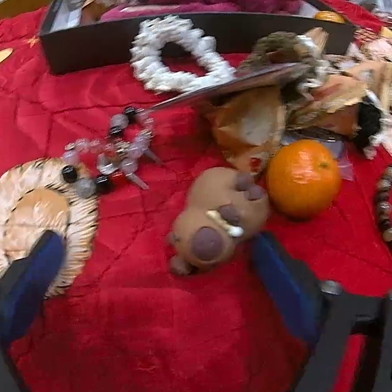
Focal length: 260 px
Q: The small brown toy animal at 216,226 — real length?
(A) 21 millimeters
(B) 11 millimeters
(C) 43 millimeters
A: C
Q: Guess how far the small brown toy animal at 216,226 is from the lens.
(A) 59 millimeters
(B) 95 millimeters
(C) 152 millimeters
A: B
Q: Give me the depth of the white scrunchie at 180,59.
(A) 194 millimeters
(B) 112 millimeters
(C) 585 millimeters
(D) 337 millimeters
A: A
